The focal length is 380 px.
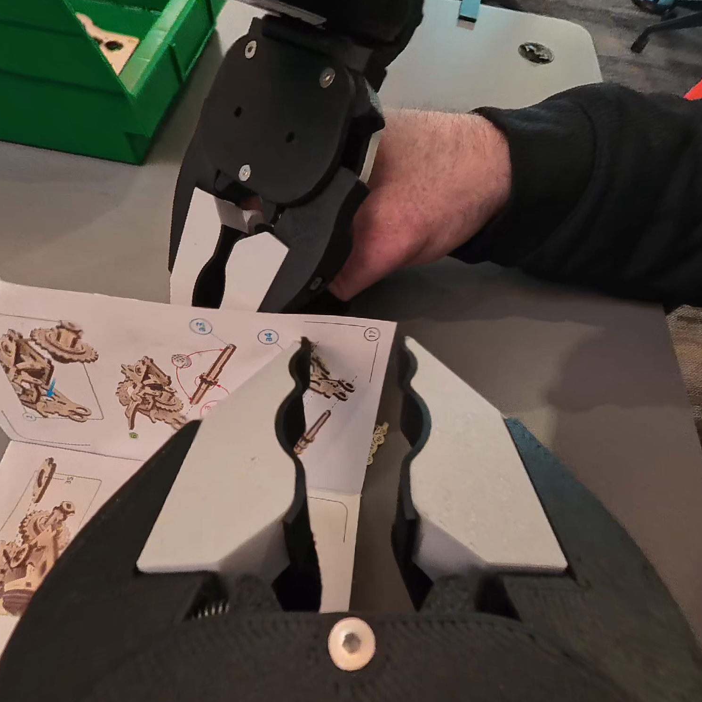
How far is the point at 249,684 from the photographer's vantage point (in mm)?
42

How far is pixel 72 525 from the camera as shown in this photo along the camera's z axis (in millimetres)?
161

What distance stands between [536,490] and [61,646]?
0.266 feet

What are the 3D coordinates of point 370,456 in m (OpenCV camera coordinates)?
(0.010, 0.055, 0.188)

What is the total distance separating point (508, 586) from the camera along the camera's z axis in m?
0.056

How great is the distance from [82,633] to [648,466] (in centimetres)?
25.1

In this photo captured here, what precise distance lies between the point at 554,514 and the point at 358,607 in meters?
0.127

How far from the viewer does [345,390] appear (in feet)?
0.522

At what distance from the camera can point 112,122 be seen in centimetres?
24.4

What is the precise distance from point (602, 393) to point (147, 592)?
0.798 ft

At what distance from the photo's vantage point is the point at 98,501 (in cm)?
16.8

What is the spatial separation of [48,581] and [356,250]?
141 millimetres

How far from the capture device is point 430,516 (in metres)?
0.067

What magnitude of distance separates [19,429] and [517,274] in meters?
0.286

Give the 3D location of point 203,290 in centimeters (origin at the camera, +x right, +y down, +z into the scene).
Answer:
(-6.6, -2.6, 17.3)

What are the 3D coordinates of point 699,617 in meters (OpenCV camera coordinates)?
(0.164, 0.126, 0.166)

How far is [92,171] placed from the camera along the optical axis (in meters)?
0.268

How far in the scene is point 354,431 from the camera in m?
0.166
